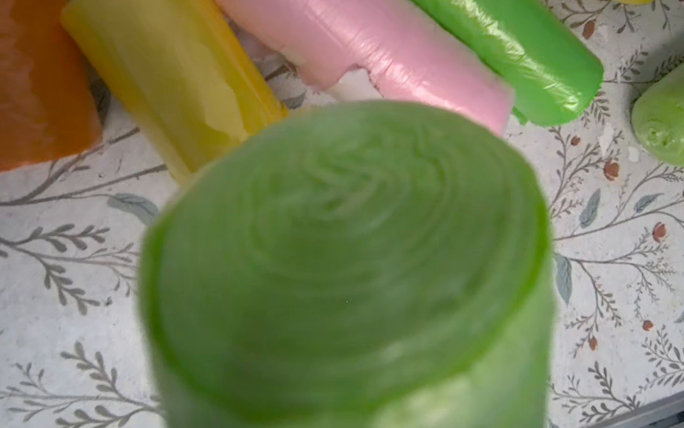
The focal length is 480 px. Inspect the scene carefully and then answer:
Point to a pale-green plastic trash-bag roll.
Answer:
(349, 294)

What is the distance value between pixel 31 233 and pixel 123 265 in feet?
0.119

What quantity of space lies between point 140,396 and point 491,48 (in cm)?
21.0

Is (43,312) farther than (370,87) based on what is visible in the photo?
Yes

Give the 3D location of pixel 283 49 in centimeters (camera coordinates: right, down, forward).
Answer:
(-2.2, -6.0, 17.9)

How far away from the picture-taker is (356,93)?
0.187 metres

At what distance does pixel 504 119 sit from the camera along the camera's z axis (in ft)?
0.647

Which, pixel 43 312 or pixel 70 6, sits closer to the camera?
pixel 70 6

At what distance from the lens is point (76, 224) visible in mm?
209

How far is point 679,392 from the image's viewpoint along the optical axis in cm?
32.8

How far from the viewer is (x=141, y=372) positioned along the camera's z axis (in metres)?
0.231

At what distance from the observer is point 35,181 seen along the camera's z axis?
0.661 ft

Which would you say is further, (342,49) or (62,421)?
(62,421)

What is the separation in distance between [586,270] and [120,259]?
0.819 feet

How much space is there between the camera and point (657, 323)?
0.310 metres

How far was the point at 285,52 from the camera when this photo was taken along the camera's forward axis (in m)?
0.182

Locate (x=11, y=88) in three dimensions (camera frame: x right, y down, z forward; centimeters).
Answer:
(-10.5, -3.9, 15.8)

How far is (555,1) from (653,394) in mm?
248
